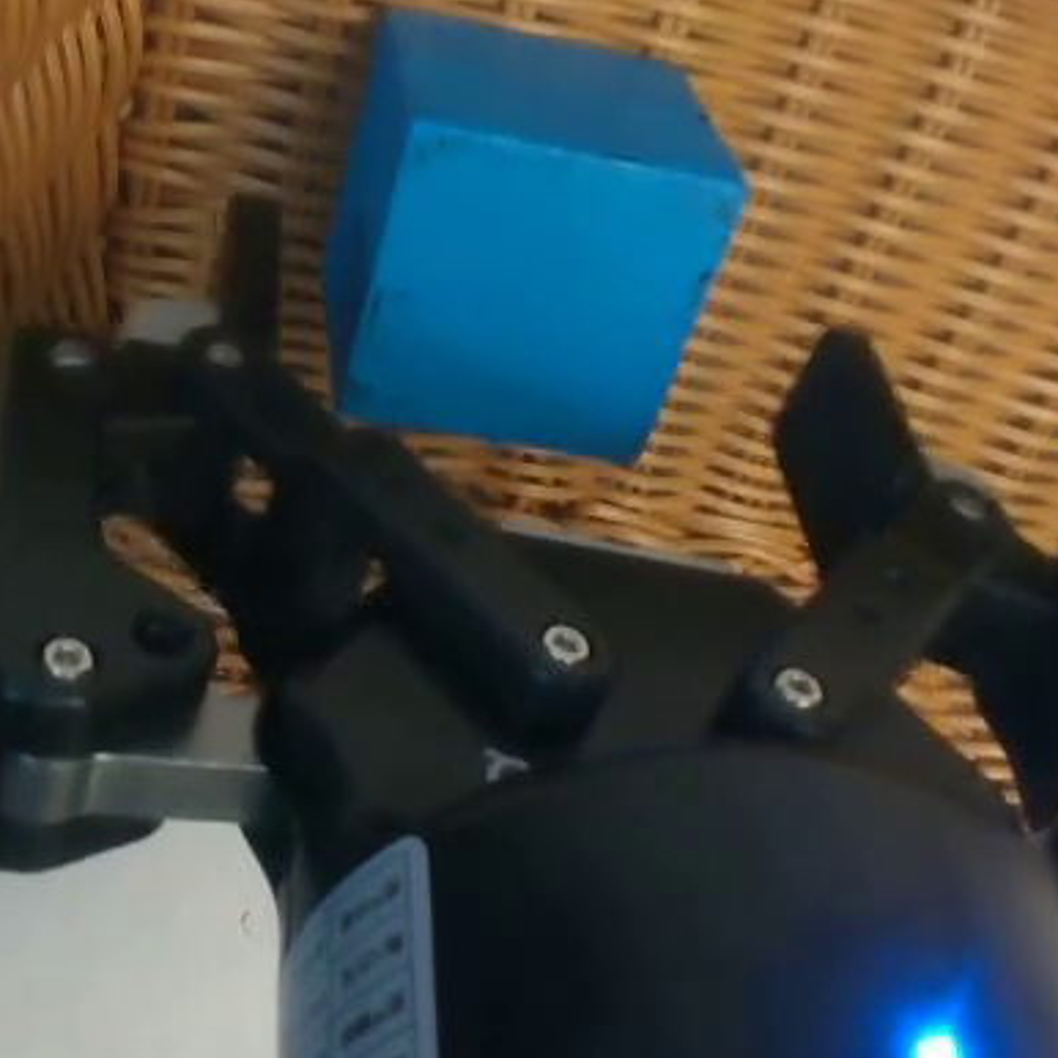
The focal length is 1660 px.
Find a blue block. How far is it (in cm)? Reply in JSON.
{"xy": [544, 195], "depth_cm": 23.4}
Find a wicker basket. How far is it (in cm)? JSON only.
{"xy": [941, 86], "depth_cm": 28.4}
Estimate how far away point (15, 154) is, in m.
0.251
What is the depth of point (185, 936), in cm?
42.9
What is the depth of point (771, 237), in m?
0.300
